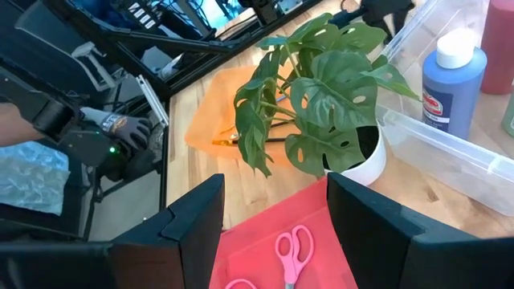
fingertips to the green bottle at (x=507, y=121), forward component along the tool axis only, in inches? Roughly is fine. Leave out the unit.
8

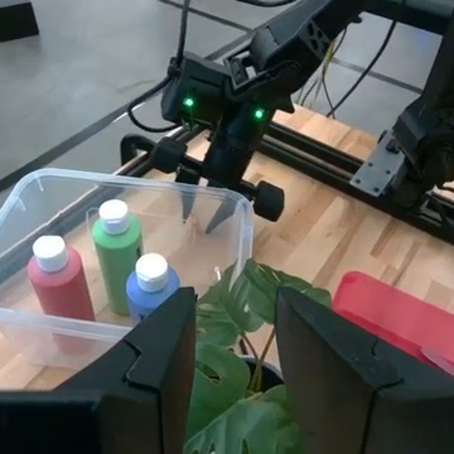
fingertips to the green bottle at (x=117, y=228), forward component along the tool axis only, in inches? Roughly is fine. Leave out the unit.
11

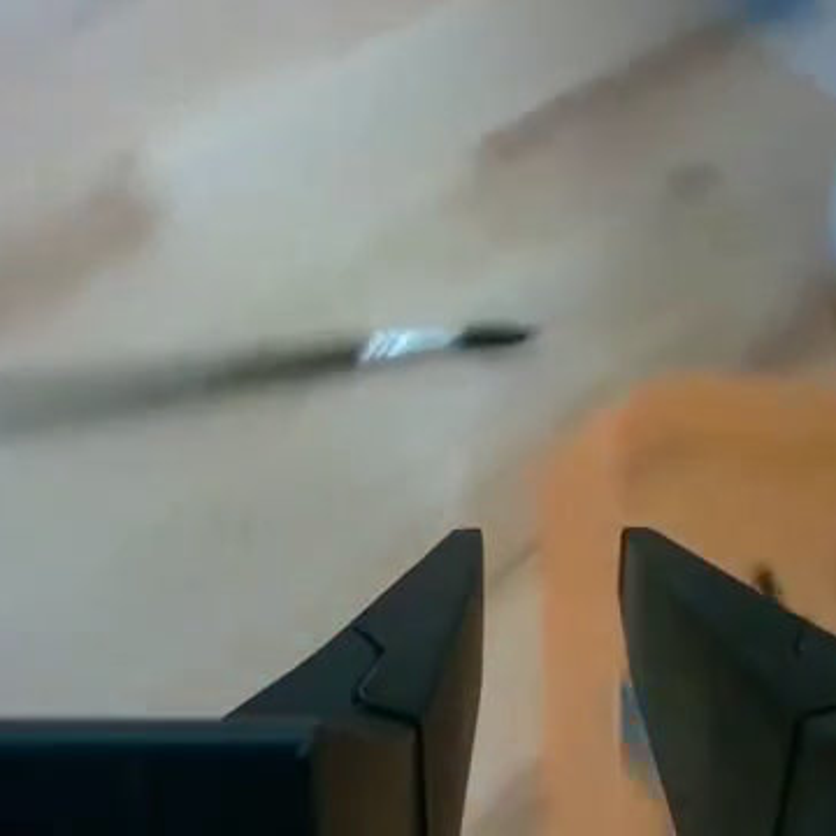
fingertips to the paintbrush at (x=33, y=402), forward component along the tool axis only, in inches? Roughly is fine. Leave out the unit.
4

